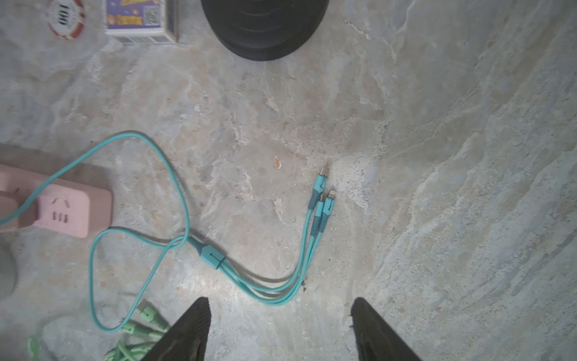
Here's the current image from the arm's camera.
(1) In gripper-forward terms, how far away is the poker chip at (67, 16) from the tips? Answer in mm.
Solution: 196 millimetres.
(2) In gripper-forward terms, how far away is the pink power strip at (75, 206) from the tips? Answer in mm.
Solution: 110 millimetres.
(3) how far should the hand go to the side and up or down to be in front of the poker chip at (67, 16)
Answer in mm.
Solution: Left 219 millimetres, up 145 millimetres.
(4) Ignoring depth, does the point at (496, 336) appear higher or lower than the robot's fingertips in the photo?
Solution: Lower.
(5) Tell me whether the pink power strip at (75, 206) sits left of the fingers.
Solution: Yes.
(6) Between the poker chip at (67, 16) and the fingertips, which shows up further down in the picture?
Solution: The fingertips.
